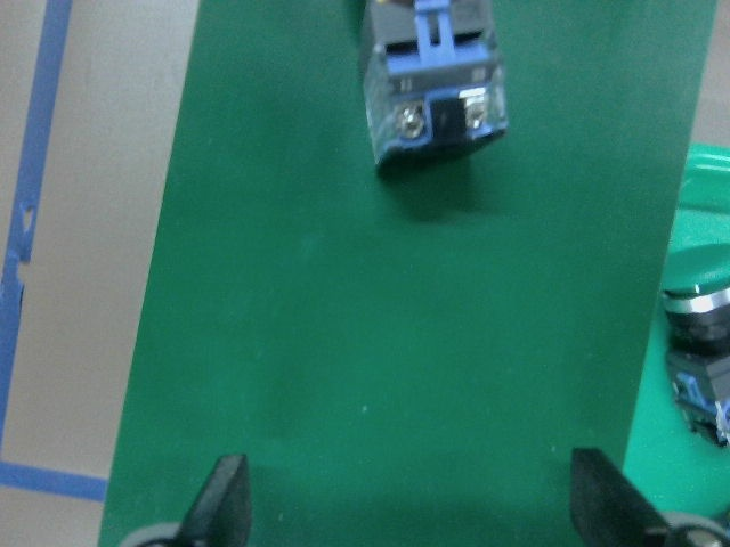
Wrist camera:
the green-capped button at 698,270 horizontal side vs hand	right
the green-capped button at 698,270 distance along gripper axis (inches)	3.0
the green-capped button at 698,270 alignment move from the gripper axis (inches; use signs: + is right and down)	(5.2, -2.0)
